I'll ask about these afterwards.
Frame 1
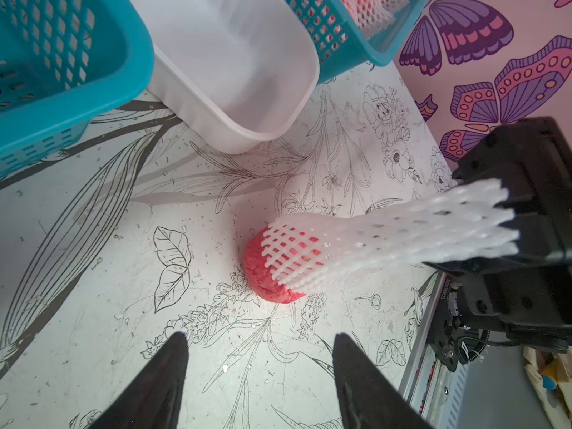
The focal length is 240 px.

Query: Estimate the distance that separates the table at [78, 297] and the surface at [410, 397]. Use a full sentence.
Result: Taking depth into account, the table at [78, 297] and the surface at [410, 397] are 41.2 cm apart.
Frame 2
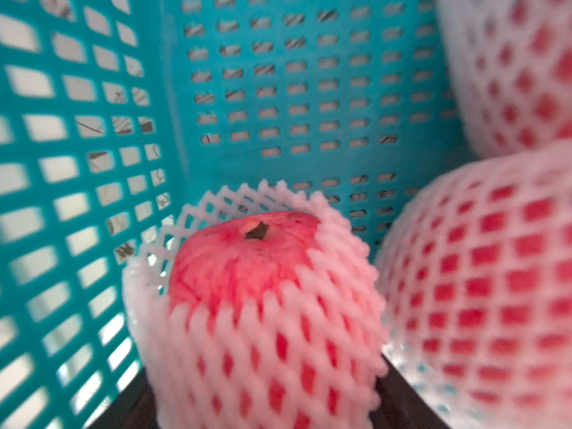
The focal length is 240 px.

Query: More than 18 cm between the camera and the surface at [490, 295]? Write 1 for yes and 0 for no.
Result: 0
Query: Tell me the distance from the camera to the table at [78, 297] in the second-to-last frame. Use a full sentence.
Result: The table at [78, 297] in the second-to-last frame has a depth from the camera of 16.0 cm.
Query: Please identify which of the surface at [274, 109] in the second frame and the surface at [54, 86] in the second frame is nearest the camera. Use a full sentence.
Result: From the camera's viewpoint, the closer of the surface at [274, 109] in the second frame and the surface at [54, 86] in the second frame is the surface at [54, 86] in the second frame.
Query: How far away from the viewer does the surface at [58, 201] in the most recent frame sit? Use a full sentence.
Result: The z-distance from the camera to the surface at [58, 201] in the most recent frame is 6.2 cm.
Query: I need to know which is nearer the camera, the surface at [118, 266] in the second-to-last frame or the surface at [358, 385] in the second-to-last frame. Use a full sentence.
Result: Between the surface at [118, 266] in the second-to-last frame and the surface at [358, 385] in the second-to-last frame, the one that comes first in depth is the surface at [358, 385] in the second-to-last frame.
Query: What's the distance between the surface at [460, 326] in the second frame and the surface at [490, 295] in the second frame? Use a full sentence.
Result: In the real scene, the surface at [460, 326] in the second frame and the surface at [490, 295] in the second frame are separated by 1.3 cm, point to point.
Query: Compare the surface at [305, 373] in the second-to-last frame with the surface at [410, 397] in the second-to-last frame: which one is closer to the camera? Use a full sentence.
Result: Of the surface at [305, 373] in the second-to-last frame and the surface at [410, 397] in the second-to-last frame, the one in front from the camera's view is the surface at [305, 373] in the second-to-last frame.
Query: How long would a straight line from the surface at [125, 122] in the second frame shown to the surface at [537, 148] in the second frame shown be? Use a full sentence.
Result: As the crow flies, the surface at [125, 122] in the second frame shown to the surface at [537, 148] in the second frame shown is 13.5 cm.
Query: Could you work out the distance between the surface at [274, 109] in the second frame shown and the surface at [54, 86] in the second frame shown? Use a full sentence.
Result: The estimated distance from the surface at [54, 86] in the second frame shown to the surface at [274, 109] in the second frame shown is 8.4 cm.
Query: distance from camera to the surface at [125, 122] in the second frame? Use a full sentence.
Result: From the lens, the surface at [125, 122] in the second frame is about 8.6 cm away.
